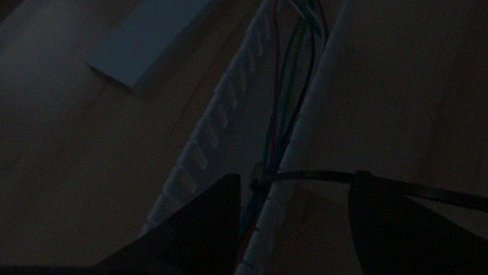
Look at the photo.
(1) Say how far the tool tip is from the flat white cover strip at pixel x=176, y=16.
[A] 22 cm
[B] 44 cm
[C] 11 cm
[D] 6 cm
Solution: A
